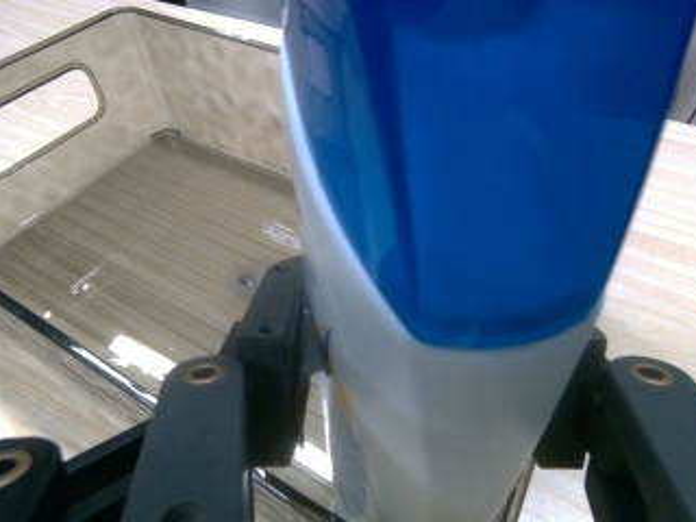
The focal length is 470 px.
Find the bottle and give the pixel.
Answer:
(481, 164)

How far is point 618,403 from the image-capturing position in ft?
0.210

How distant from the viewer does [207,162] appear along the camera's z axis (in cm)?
28.5

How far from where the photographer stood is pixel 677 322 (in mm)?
208

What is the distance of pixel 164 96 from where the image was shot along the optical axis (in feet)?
0.934

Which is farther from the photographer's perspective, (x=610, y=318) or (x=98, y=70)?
(x=98, y=70)

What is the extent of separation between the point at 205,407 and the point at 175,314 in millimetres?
167

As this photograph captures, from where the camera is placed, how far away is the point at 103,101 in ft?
0.854

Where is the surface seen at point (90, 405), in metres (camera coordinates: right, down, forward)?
(-0.102, 0.057, 0.187)

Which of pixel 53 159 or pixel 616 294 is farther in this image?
pixel 53 159

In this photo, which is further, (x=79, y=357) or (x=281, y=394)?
(x=79, y=357)

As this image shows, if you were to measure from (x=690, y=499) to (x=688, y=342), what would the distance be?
19.3 cm

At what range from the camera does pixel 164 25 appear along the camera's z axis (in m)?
0.246

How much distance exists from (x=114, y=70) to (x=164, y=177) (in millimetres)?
62

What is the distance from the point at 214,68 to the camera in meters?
0.251

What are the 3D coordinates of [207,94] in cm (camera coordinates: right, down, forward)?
(-7.9, -9.4, 26.8)

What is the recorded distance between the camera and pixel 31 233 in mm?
249
